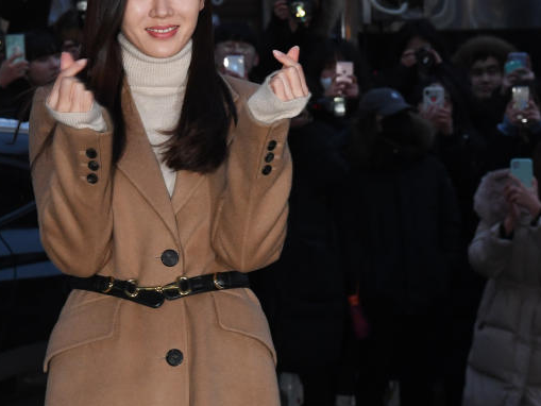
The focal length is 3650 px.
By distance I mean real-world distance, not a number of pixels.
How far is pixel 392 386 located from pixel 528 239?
84.0 inches

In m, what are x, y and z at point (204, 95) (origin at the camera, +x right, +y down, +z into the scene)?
(-0.15, -0.24, 8.14)

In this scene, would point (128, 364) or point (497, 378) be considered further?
point (497, 378)

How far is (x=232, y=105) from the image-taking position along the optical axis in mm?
8248

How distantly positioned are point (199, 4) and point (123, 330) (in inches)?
31.9

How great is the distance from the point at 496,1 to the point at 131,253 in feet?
40.7

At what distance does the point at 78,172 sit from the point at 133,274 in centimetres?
34

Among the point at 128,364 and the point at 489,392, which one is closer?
the point at 128,364

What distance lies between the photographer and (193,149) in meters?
7.97

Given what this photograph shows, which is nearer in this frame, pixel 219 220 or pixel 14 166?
pixel 219 220

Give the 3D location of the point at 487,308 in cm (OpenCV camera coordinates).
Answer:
(92, 45, 1558)

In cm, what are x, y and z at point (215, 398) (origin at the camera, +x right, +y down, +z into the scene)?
(-12, 42, 793)

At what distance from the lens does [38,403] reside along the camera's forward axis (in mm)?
12697

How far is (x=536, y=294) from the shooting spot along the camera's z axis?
15.3 metres

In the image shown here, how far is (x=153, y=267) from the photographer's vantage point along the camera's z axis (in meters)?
7.90

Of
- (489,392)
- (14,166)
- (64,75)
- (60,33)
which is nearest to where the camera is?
(64,75)

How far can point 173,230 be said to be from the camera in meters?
7.92

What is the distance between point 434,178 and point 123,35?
8685mm

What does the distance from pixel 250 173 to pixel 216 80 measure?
41cm

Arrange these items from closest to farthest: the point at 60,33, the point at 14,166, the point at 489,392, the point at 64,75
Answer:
the point at 64,75 → the point at 14,166 → the point at 489,392 → the point at 60,33

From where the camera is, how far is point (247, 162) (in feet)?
26.0

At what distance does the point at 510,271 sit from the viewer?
15.3 metres

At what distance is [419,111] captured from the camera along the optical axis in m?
17.7
